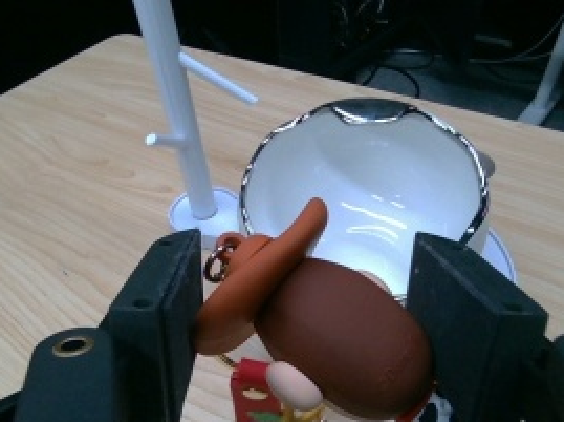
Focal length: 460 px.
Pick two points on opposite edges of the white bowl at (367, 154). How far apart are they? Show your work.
Physical size ≈ 13.0 cm
Edge pixels: (262, 141), (485, 233)
Apparent size = √((485 − 262)² + (233 − 141)²) = 241 px
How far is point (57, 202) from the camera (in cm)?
41.3
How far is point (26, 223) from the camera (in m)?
0.398
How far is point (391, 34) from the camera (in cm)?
175.6
